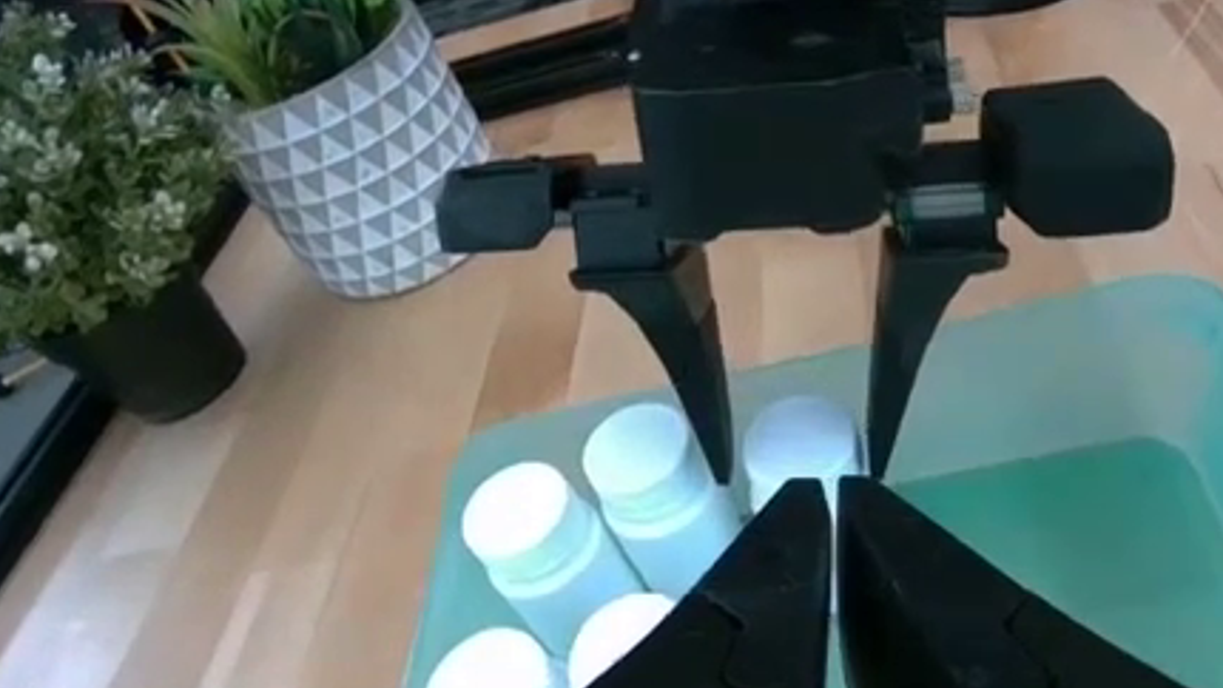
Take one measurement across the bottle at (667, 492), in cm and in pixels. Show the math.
Physical size ≈ 3.6 cm
Endpoints: (609, 526), (708, 470)
Apparent size = √((708 − 609)² + (526 − 470)²) = 114 px
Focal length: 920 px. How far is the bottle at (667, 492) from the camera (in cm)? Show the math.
Depth = focal length × physical size ÷ apparent size = 920 × 3.6 ÷ 114 = 29.1 cm
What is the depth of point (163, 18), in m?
0.43
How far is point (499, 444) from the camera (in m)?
0.33
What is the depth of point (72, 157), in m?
0.39
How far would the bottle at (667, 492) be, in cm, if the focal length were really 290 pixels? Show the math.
Depth = focal length × physical size ÷ apparent size = 290 × 3.6 ÷ 114 = 9.2 cm
